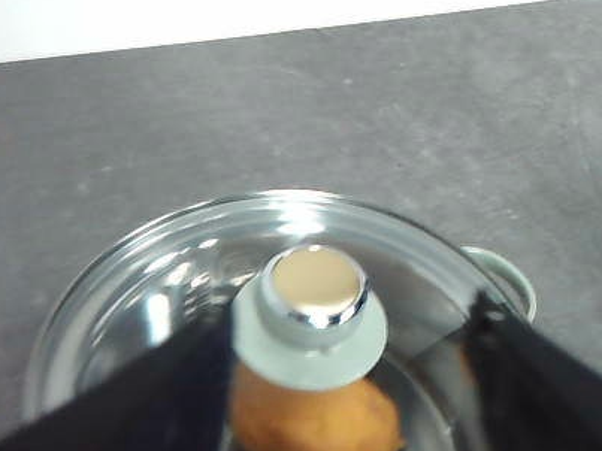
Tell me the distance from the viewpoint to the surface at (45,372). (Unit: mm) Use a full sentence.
Looking through the camera, the surface at (45,372) is about 315 mm away.
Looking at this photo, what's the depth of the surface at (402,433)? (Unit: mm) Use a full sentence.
The distance between the lens and the surface at (402,433) is 421 mm.
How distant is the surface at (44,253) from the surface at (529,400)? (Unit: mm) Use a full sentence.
The vector from the surface at (529,400) to the surface at (44,253) has a length of 512 mm.
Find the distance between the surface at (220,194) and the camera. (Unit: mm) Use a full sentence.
The estimated depth of the surface at (220,194) from the camera is 609 mm.
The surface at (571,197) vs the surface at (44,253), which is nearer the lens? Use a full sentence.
Of the surface at (571,197) and the surface at (44,253), the shallower in depth is the surface at (44,253).
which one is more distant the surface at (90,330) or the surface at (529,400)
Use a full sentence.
Between the surface at (90,330) and the surface at (529,400), the greater distance from the camera belongs to the surface at (90,330).
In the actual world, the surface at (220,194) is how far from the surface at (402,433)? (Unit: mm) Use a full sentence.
The distance of the surface at (220,194) from the surface at (402,433) is about 278 mm.
